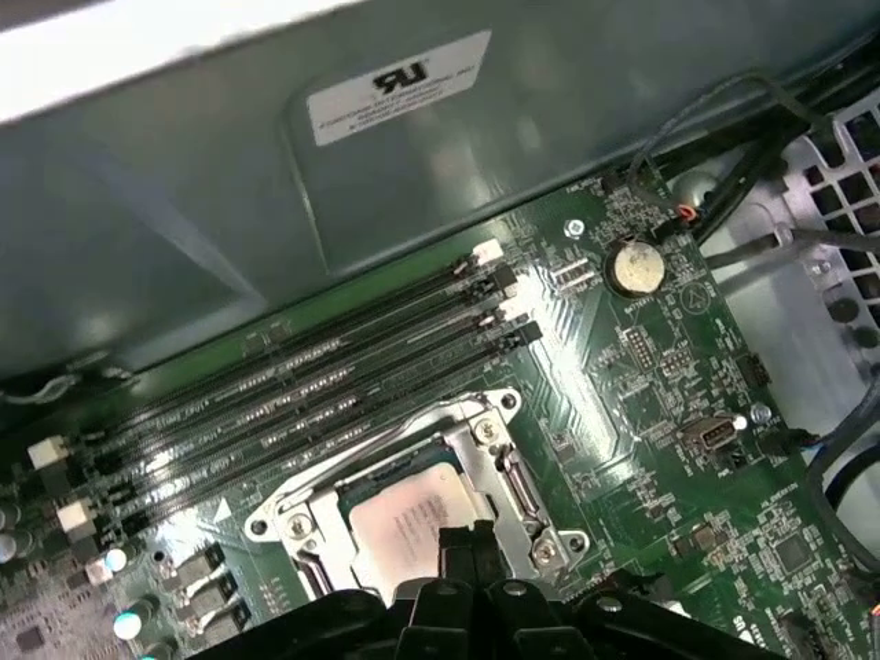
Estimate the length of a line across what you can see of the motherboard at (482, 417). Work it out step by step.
Real span: about 26.0 cm
Opposite edges: (45, 418), (779, 417)
Span in the image = sqrt((779 - 45)^2 + (418 - 417)^2) = 734 px
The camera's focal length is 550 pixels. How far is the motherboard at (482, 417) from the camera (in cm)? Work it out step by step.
Depth = focal length * real span / span in the image = 550 * 26.0 / 734 = 19.5 cm
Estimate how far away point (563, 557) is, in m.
0.19
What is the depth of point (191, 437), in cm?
17.8
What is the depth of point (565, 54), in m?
0.10
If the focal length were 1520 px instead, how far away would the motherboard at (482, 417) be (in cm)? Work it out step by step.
Depth = focal length * real span / span in the image = 1520 * 26.0 / 734 = 53.8 cm
